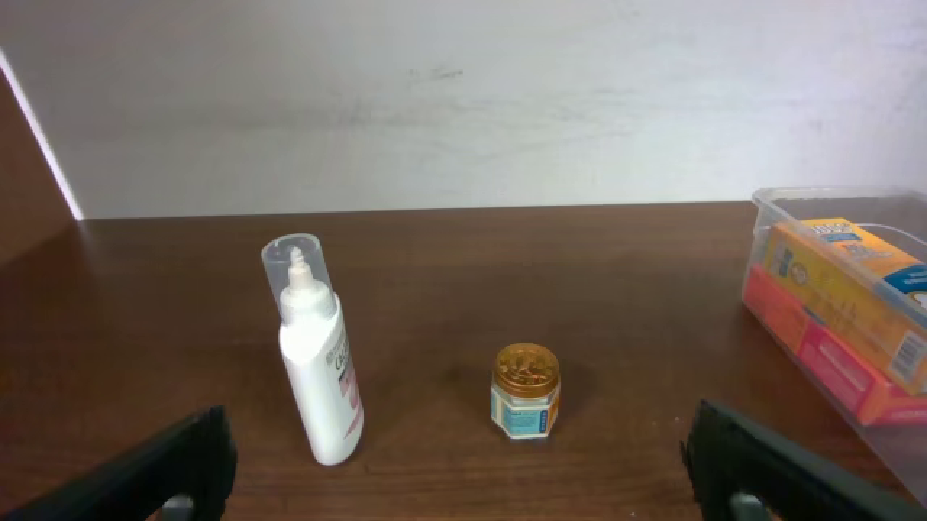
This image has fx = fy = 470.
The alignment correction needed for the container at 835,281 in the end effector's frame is 24.8 centimeters right and 7.7 centimeters down.
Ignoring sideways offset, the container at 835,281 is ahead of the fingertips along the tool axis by 20.3 centimeters.
